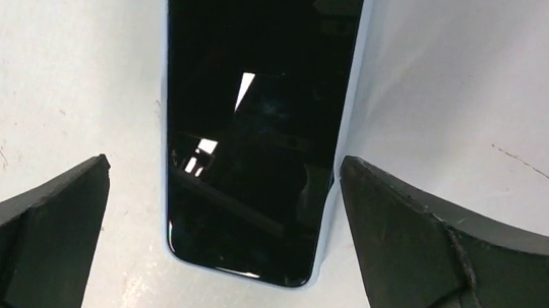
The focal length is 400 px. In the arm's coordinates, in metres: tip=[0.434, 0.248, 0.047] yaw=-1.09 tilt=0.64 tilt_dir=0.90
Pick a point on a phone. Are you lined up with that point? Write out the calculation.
Phone: at (269, 4)
Going straight down, the gripper lands at: (241, 142)
Error right in the picture: about 0.012 m
Error up in the picture: about 0.057 m
Picture right, in the arm's axes = (cos(yaw), sin(yaw)) = (cos(-1.09), sin(-1.09)) = (0.462, -0.887)
Picture up, in the arm's axes = (-sin(yaw), cos(yaw)) = (0.887, 0.462)
Move = error right * picture right + error up * picture up = 0.012 * (0.462, -0.887) + 0.057 * (0.887, 0.462) = (0.056, 0.016) m
Goal = tip + move = (0.434, 0.248) + (0.056, 0.016) = (0.490, 0.264) m
Distance to move = sqrt(0.056^2 + 0.016^2) = 0.058 m
Lined up (within 0.02 m)? 0.058 >= 0.02, so no
